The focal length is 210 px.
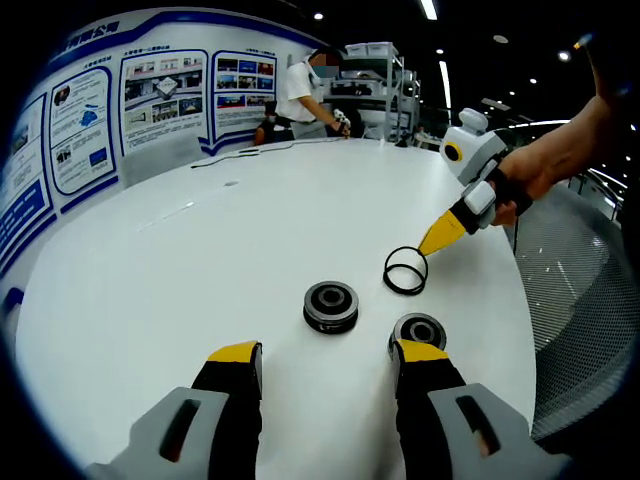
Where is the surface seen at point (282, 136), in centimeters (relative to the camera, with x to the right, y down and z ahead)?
(-32.4, -84.8, 147.4)

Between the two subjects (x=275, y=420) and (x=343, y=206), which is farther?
(x=343, y=206)

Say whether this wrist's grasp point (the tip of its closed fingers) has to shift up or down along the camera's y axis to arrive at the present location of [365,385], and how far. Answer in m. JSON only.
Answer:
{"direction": "down", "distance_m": 0.034}

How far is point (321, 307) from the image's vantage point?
0.151 meters

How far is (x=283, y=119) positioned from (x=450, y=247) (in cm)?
156.4

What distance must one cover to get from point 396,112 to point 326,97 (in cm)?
104.2

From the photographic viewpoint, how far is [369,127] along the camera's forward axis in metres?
2.284

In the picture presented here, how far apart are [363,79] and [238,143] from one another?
5.640ft

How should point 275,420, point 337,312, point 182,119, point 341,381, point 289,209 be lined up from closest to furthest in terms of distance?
point 275,420 → point 341,381 → point 337,312 → point 289,209 → point 182,119

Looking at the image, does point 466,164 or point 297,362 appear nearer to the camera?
point 297,362

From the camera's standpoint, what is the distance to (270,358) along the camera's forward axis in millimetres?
131

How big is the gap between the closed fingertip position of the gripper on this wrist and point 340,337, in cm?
3.7

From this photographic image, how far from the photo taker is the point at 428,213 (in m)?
0.345

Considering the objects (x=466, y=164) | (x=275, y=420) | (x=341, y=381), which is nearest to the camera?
(x=275, y=420)

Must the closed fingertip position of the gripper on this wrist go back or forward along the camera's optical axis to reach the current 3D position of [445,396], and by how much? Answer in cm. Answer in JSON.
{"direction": "back", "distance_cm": 6.5}

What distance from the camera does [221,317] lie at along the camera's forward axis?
0.158 metres

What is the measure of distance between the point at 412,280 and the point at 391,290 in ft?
0.099

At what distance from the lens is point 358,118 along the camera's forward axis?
7.296 feet

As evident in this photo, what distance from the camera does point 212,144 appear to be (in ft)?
6.238

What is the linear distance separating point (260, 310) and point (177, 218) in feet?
0.918

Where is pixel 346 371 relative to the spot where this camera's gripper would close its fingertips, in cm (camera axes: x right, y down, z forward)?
(1.2, 2.7, 1.0)

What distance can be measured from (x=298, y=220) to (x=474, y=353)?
10.72 inches

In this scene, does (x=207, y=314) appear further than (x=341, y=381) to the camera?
Yes

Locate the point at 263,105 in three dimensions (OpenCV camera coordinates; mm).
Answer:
(-765, -1765, 2174)

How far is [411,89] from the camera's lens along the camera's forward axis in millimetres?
2569

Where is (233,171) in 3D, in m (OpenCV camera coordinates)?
(-0.279, -0.228, 0.584)

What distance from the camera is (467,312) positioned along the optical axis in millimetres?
162
